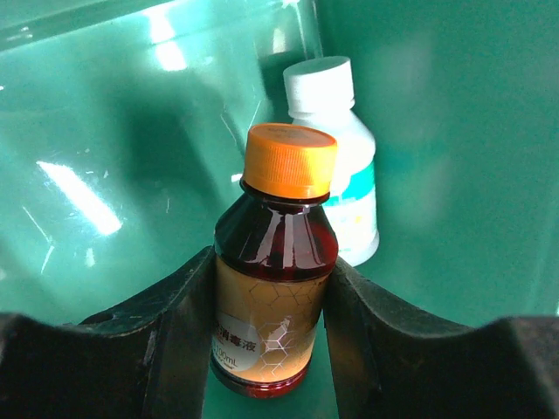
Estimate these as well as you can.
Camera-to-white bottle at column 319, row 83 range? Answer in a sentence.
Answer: The depth is 5.5 inches.
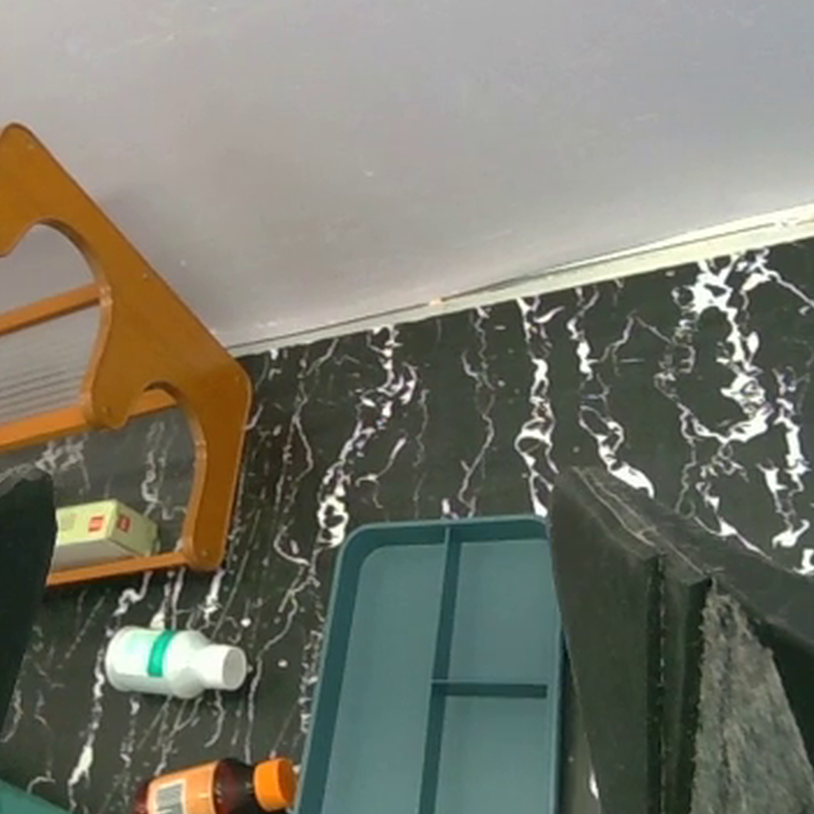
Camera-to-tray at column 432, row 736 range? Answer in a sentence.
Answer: The depth is 21.7 inches.
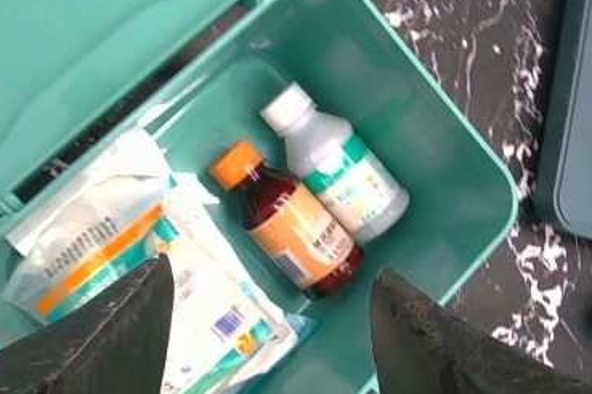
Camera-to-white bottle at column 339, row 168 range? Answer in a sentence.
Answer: The depth is 14.2 inches.
